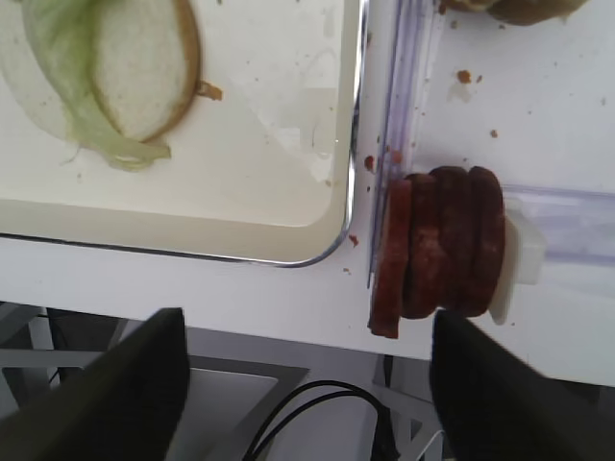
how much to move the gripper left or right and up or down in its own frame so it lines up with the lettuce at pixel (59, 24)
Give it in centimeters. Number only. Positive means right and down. (-9.5, -7.6)
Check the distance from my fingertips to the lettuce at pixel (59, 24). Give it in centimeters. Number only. 15.4
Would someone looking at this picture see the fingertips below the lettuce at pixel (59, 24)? yes
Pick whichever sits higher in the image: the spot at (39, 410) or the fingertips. the fingertips
